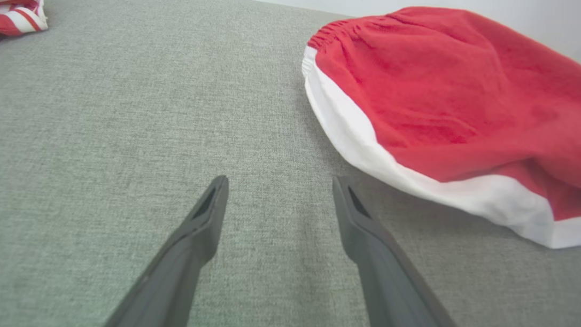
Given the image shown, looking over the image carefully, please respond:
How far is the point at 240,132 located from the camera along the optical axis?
0.161m

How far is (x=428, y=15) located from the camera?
0.554ft

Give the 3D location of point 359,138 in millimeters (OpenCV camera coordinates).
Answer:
(34, -12, 130)

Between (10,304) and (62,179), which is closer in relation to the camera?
(10,304)

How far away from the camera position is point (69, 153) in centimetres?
13.1

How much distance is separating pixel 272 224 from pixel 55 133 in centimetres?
13.2

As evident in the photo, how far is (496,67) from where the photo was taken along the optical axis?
0.157 metres

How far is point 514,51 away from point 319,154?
139 mm

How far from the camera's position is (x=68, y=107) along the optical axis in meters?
0.149

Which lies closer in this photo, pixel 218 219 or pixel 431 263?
pixel 218 219

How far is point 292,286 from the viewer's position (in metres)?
0.116

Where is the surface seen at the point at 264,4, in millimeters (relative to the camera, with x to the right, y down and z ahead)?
(-32, -201, 331)

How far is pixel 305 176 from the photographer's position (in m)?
0.151

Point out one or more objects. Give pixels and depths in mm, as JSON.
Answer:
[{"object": "garment", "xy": [459, 95], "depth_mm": 147}]

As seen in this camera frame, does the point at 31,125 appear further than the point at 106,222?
Yes

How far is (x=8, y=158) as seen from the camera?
122 millimetres

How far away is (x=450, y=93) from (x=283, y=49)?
146 mm
